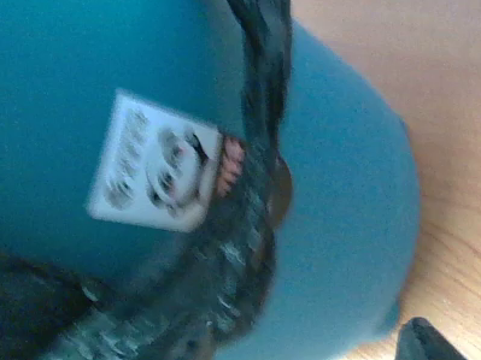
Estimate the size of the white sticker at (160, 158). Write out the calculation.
Actual span: about 3.2 cm
Edges: (143, 226), (173, 111)
Span in pixels = sqrt((173 - 143)^2 + (226 - 111)^2) = 119 px
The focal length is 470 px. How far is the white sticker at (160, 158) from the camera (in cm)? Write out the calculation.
Distance = focal length * actual span / span in pixels = 470 * 3.2 / 119 = 12.6 cm
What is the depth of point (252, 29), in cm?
13.0
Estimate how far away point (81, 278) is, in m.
0.114
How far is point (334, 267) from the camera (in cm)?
19.0
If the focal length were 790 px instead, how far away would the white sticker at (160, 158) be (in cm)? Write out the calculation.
Distance = focal length * actual span / span in pixels = 790 * 3.2 / 119 = 21.2 cm
